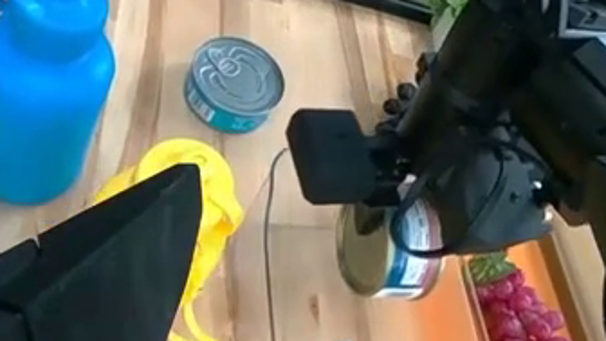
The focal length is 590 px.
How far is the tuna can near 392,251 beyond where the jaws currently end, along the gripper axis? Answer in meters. roughly 0.235 m
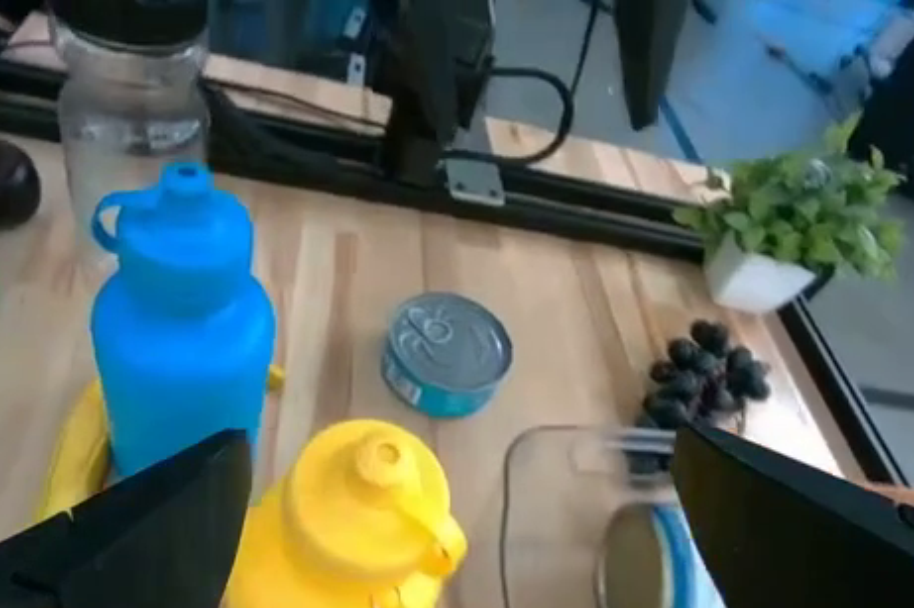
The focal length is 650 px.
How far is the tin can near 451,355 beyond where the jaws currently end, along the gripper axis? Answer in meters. roughly 0.300 m
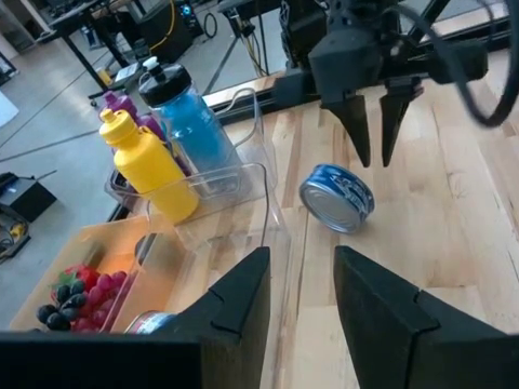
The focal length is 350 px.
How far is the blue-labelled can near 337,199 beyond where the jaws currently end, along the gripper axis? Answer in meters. roughly 0.256 m
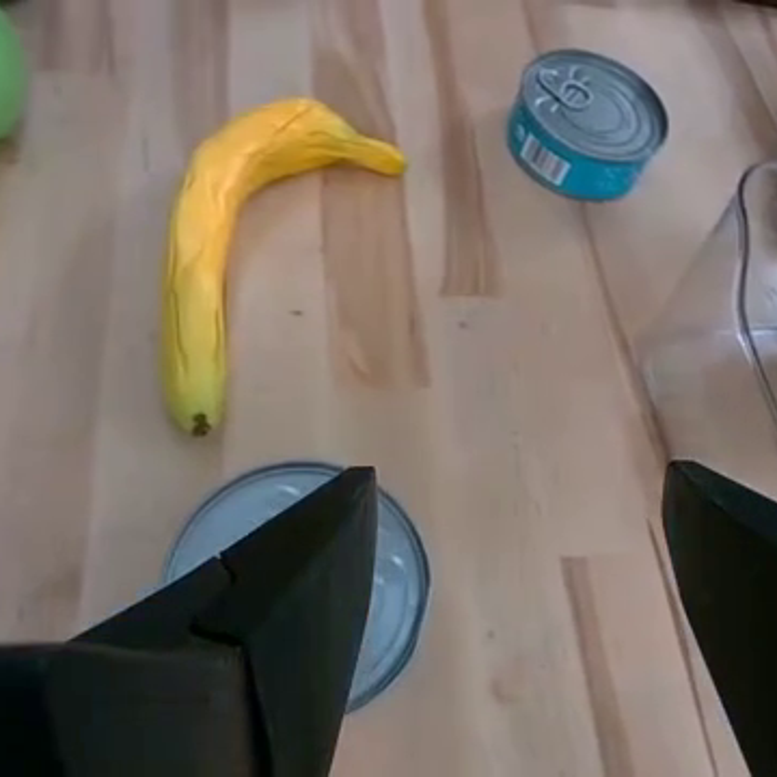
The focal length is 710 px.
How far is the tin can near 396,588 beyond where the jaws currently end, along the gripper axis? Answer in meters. roughly 0.101 m
